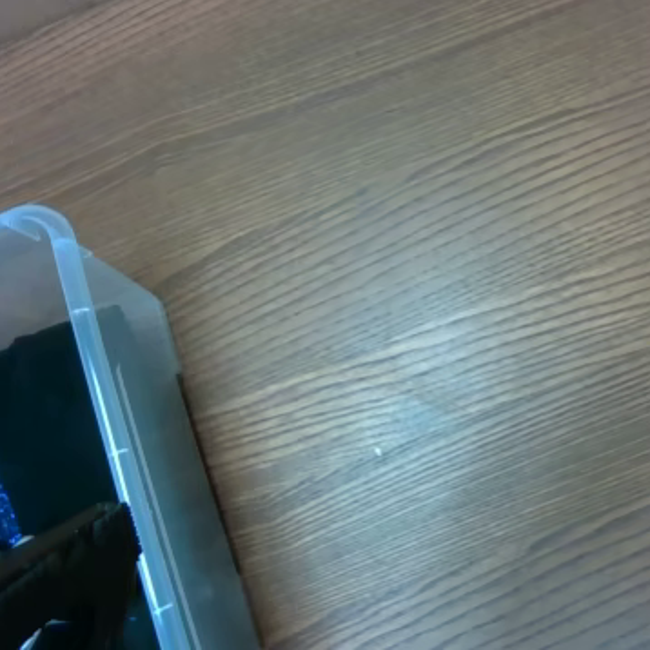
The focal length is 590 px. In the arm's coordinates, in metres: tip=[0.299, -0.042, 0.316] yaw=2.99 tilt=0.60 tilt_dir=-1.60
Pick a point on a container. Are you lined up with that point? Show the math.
Container: at (4, 280)
Where the gripper would land if lowered straight down: (448, 446)
Offset right in the picture ≈ -0.274 m
Offset up in the picture ≈ 0.102 m
Picture right, in the arm's axes = (cos(yaw), sin(yaw)) = (cos(2.99), sin(2.99)) = (-0.989, 0.151)
Picture up, in the arm's axes = (-sin(yaw), cos(yaw)) = (-0.151, -0.989)
Move = offset right · picture right + offset up · picture up = -0.274 · (-0.989, 0.151) + 0.102 · (-0.151, -0.989) = (0.256, -0.142) m
New position = tip + move = (0.299, -0.042) + (0.256, -0.142) = (0.555, -0.184) m
Distance to move = √(0.256² + (-0.142)²) = 0.293 m
Lined up (within 0.02 m)? 0.293 ≥ 0.02, so no
